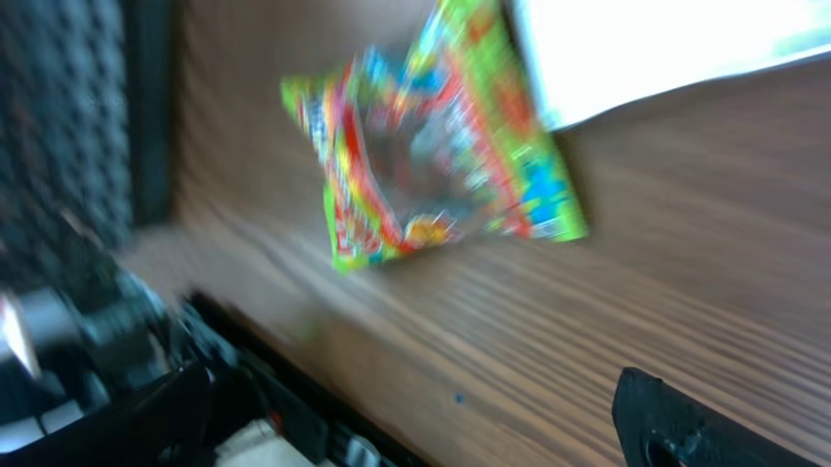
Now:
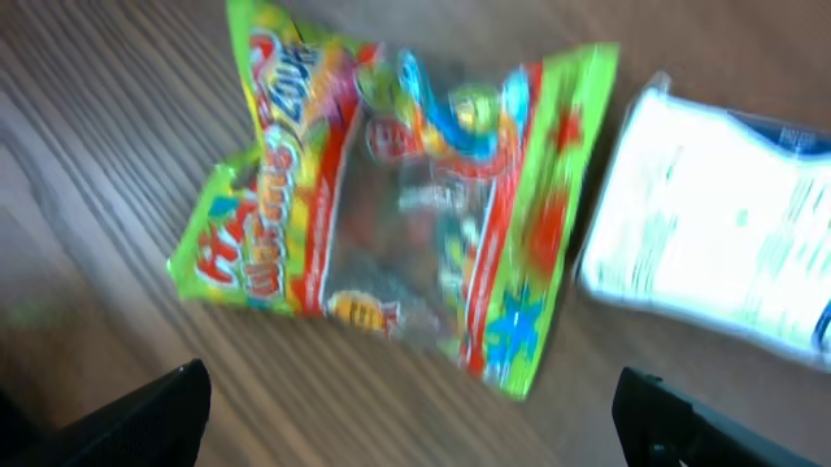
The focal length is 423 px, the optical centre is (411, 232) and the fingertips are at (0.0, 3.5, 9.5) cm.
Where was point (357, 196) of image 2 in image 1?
[390, 163]
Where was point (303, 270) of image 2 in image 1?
[381, 221]
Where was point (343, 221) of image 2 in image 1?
[388, 180]
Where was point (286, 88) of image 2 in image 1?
[316, 125]
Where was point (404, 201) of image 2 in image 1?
[416, 147]
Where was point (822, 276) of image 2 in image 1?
out of view
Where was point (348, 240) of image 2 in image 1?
[403, 191]
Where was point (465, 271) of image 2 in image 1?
[482, 167]
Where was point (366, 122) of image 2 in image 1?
[364, 113]
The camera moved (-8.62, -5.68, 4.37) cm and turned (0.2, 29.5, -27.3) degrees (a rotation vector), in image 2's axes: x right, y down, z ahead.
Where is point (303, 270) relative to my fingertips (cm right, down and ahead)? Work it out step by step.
Match in image 1: (381, 221)
Lens distortion: small
Without the rotation = (381, 221) rotated by (-0.2, -29.5, 27.3) degrees = (151, 147)
Disparity in x = 151 - 303 = -152 px
Pixels from centre = 151 - 411 = -260 px
Depth = (focal length · move right - pixels from centre · move ahead) / disparity = (423 · (-8.62) - (-260) · 4.37) / (-152) = (-3646.26 - (-1136.2)) / (-152) = -2510.06 / (-152) = 16.5 cm
Right of the camera = (x - centre x) · depth / focal length = (303 - 411) · 16.5 / 423 = -4.2 cm
Down from the camera = (y - centre y) · depth / focal length = (270 - 232) · 16.5 / 423 = 1.5 cm
Offset = (right, down, depth) - fingertips = (-4.2, 1.5, 16.5) - (0.0, 3.5, 9.5) = (-4.2, -2.0, 7.0) cm
If I closed now, would that point be between the fingertips? no
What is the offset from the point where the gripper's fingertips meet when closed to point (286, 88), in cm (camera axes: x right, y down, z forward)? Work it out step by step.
Match in image 1: (316, 125)
Lens distortion: small
Without the rotation = (316, 125) rotated by (-0.2, -29.5, 27.3) degrees = (127, -1)
Disparity in x = 127 - 286 = -159 px
Pixels from centre = 127 - 411 = -284 px
Depth = (focal length · move right - pixels from centre · move ahead) / disparity = (423 · (-8.62) - (-284) · 4.37) / (-159) = (-3646.26 - (-1241.08)) / (-159) = -2405.18 / (-159) = 15.1 cm
Right of the camera = (x - centre x) · depth / focal length = (286 - 411) · 15.1 / 423 = -4.5 cm
Down from the camera = (y - centre y) · depth / focal length = (88 - 232) · 15.1 / 423 = -5.1 cm
Offset = (right, down, depth) - fingertips = (-4.5, -5.1, 15.1) - (0.0, 3.5, 9.5) = (-4.5, -8.6, 5.6) cm
If I closed now, would that point be between the fingertips? no
